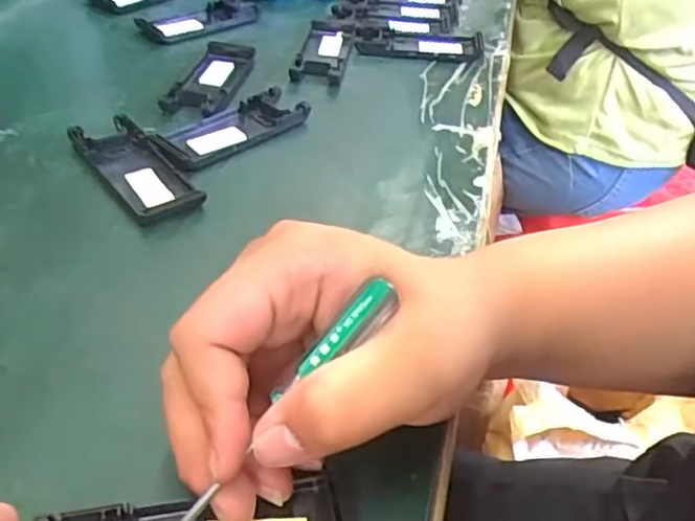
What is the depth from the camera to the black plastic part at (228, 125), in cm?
43.3
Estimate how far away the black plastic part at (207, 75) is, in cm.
48.8
